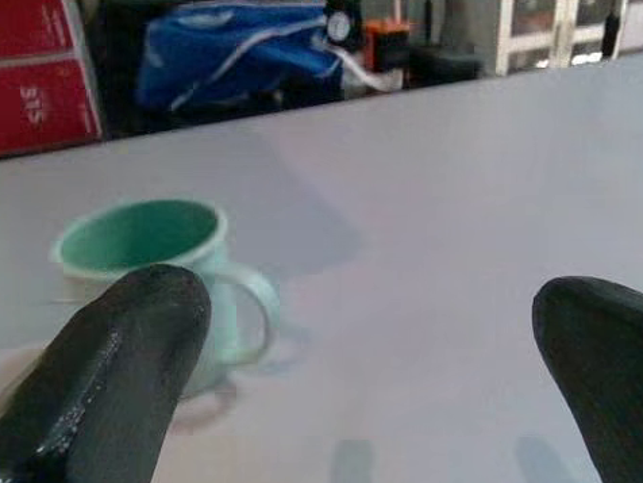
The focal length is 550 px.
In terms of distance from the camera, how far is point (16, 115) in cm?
65.5

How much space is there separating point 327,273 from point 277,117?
1.326 feet

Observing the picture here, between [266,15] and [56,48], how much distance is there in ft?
0.925

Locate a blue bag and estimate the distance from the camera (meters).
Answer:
[242,43], 0.740 meters

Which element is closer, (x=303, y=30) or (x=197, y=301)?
(x=197, y=301)

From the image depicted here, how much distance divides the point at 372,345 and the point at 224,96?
59.6 centimetres

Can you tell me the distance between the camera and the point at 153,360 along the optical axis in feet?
0.259

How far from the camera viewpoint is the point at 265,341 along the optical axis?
0.265 meters

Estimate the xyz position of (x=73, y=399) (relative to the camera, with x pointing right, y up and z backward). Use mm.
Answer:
(-28, -18, -61)

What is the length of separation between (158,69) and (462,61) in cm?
46.0

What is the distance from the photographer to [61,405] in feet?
0.198

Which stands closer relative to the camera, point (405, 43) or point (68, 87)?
point (68, 87)

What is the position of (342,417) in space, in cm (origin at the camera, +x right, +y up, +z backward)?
(1.0, -8.3, -26.0)

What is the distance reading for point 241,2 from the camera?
804 mm

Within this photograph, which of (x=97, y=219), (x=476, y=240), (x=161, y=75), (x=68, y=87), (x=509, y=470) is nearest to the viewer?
(x=509, y=470)

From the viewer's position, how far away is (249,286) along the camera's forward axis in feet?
0.836

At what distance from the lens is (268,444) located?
0.249 m

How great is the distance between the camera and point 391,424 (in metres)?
0.255
